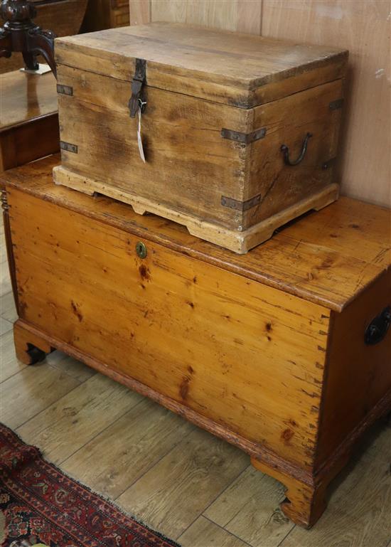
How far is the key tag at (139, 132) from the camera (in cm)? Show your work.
Endpoints: (141, 100), (141, 159)
Real size ≈ 13.3 cm
Size in the image = 159 − 100 = 59 px
Focal length ≈ 710 px
Depth = focal length × real size / size in the image = 710 × 13.3 / 59 = 160.1 cm
